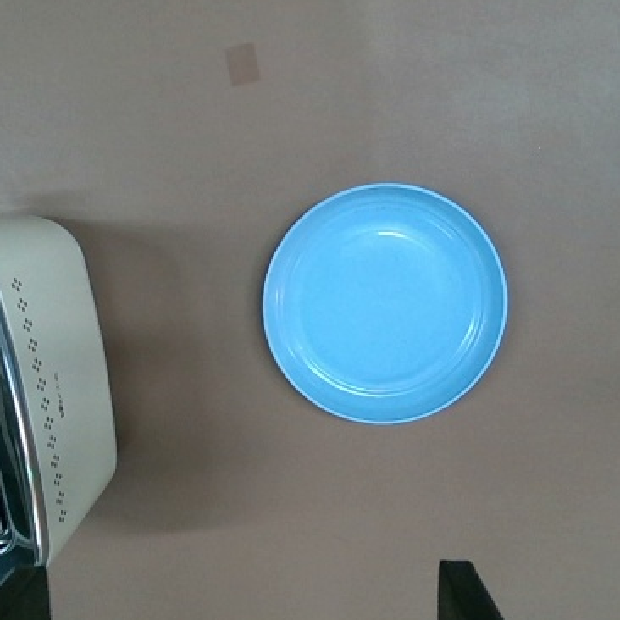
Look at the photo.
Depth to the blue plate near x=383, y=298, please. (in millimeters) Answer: 547 mm
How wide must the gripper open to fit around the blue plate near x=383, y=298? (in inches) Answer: 7.8 in
